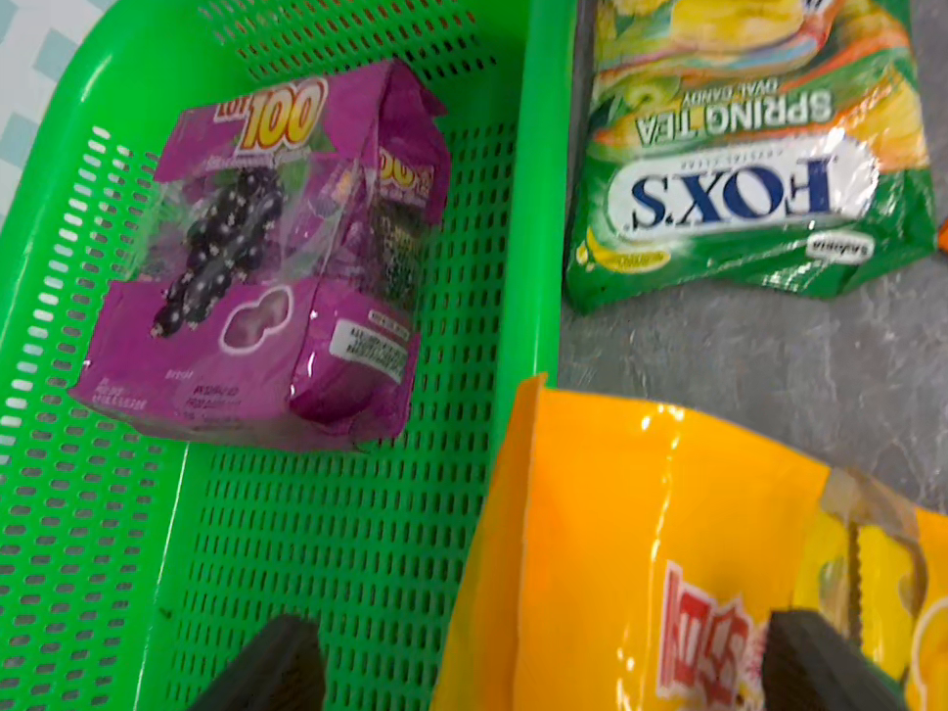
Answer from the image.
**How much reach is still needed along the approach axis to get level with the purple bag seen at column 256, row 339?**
15.8 cm

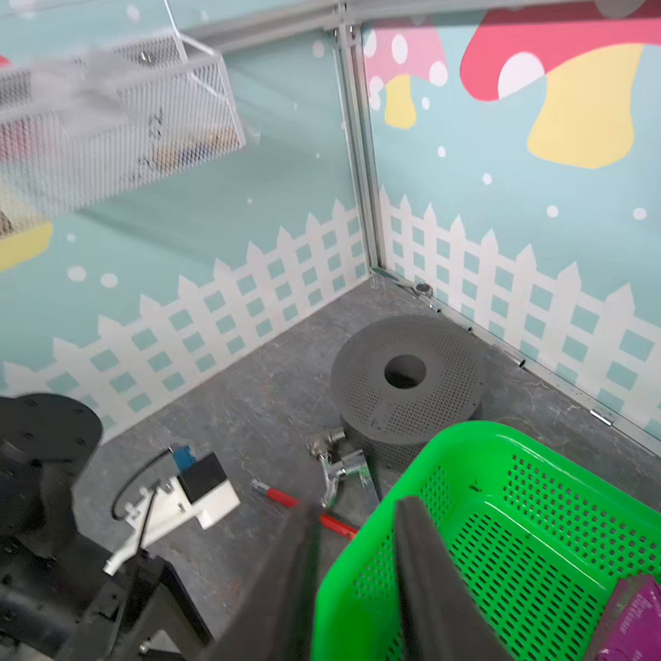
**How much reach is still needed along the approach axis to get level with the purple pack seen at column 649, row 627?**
9.3 cm

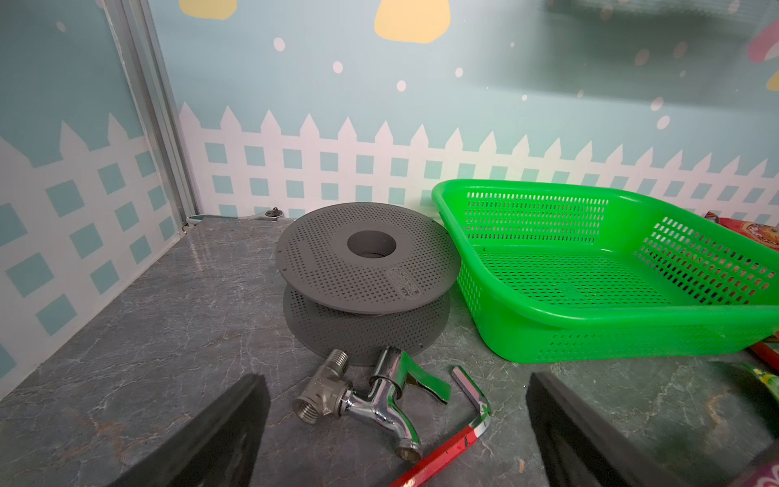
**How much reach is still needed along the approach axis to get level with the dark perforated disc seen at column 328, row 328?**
14.9 cm

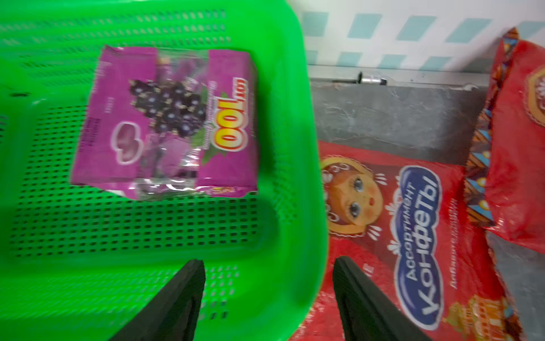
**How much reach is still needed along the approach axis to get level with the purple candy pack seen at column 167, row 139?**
10.4 cm

